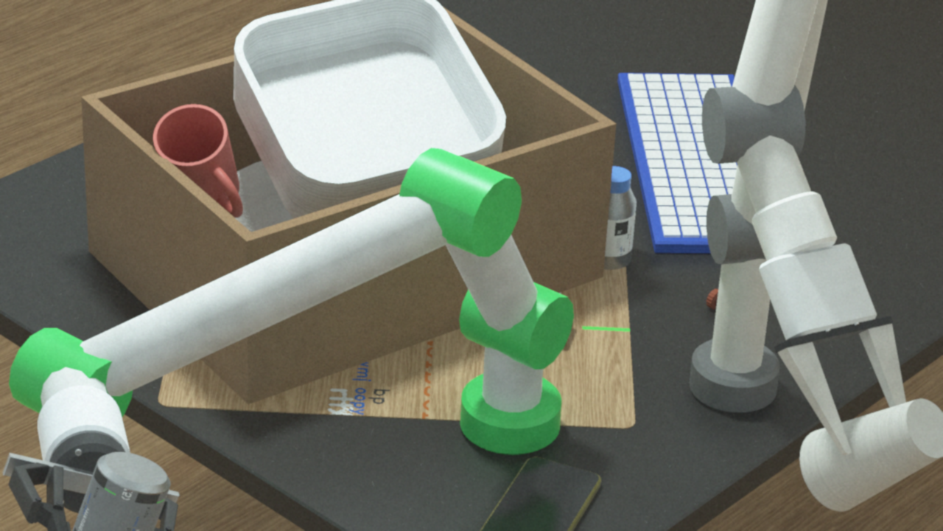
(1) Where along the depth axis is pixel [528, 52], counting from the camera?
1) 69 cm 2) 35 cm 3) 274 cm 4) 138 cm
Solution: 3)
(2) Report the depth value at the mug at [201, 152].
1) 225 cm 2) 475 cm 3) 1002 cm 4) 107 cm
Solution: 1)
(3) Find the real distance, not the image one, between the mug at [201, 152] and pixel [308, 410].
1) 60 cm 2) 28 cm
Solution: 2)
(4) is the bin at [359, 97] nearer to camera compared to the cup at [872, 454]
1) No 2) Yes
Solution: 1)
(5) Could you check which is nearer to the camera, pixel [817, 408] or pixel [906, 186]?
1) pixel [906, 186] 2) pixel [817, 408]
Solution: 2)
